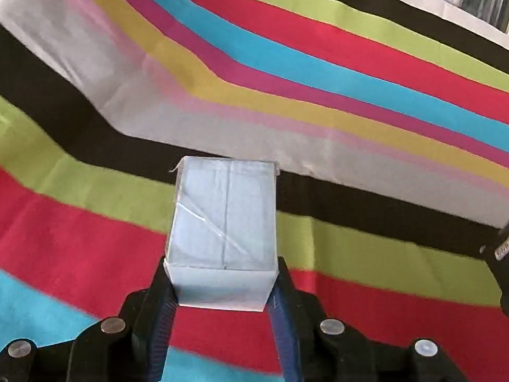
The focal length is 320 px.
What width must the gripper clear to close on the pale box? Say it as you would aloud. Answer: three centimetres
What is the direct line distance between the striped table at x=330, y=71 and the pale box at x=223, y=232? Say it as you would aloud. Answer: thirty-six centimetres
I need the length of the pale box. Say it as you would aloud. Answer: five centimetres
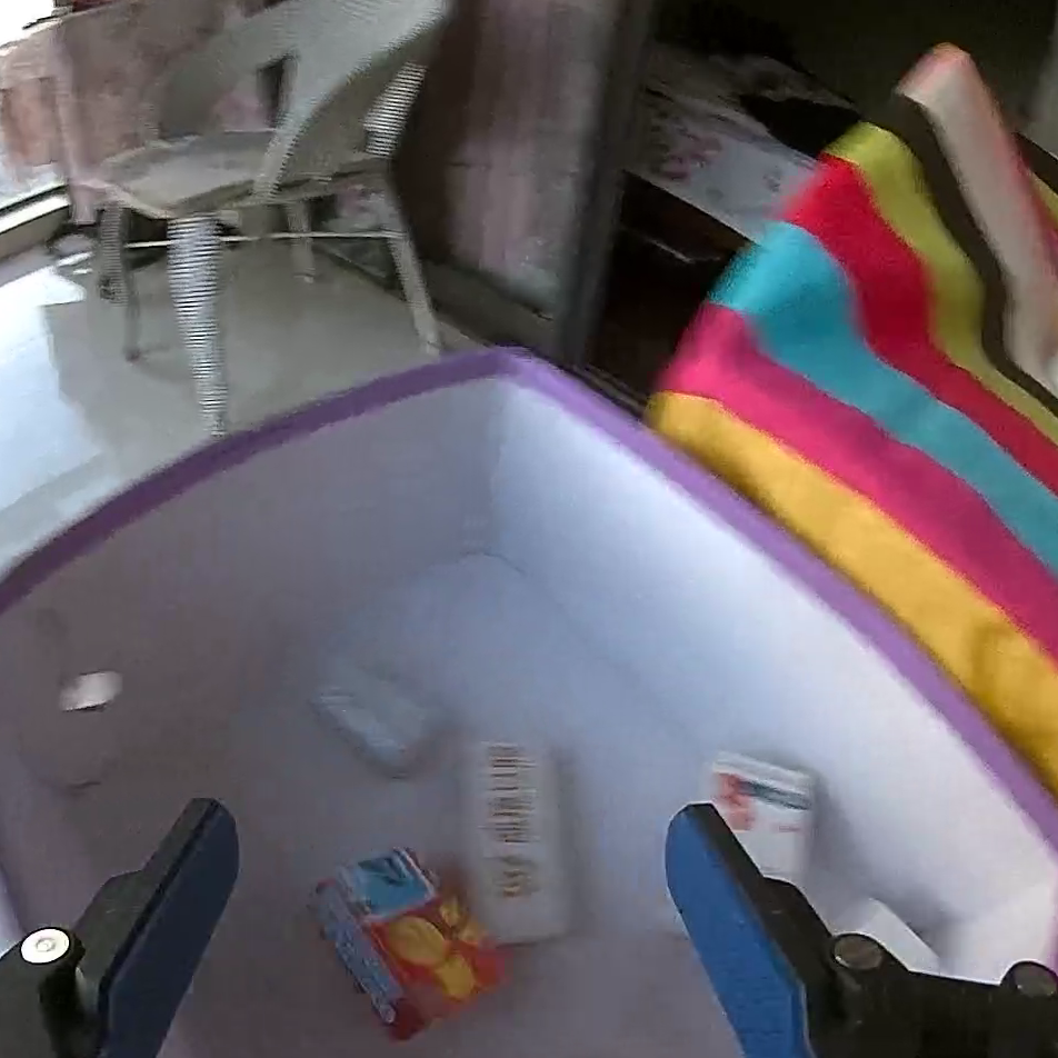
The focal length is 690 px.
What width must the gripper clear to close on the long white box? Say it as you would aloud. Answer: four centimetres
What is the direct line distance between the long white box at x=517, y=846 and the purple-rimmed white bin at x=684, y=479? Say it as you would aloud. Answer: fourteen centimetres
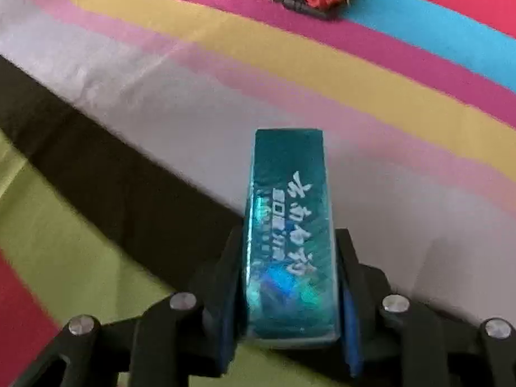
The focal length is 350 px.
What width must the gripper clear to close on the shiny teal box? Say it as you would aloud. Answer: three centimetres
